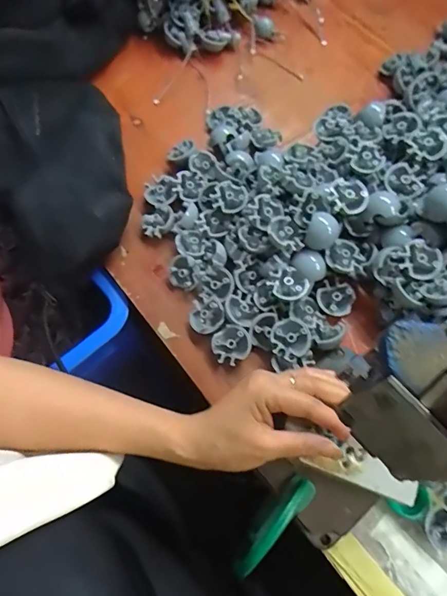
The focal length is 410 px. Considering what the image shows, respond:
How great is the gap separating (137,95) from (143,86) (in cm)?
1.9

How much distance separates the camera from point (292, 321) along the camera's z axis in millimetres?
394

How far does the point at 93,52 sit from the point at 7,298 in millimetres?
367

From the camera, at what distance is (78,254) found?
15.89 inches

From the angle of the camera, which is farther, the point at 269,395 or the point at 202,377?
the point at 202,377

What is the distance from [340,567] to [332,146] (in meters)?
0.420

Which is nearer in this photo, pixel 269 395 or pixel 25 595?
pixel 25 595

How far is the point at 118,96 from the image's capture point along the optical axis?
548mm

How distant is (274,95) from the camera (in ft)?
1.825

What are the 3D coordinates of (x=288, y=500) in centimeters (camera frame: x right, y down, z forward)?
(5.1, 15.8, 31.9)

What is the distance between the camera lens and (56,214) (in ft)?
1.340

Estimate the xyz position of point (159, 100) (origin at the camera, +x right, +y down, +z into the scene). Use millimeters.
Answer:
(-86, -265, 547)

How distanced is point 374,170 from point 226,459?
12.97 inches

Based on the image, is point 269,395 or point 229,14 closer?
point 269,395

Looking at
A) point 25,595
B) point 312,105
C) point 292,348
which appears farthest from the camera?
point 312,105

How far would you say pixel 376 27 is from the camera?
0.599 meters

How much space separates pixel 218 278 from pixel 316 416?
17.5 cm

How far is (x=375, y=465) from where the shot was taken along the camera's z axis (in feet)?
1.040

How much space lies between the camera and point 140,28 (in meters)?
0.597

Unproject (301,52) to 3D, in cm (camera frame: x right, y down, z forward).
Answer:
(11.0, -34.8, 57.9)

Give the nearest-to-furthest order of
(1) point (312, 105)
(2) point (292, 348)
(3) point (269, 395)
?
(3) point (269, 395) < (2) point (292, 348) < (1) point (312, 105)

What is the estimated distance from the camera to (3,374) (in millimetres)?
331

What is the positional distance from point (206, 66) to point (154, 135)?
134 mm
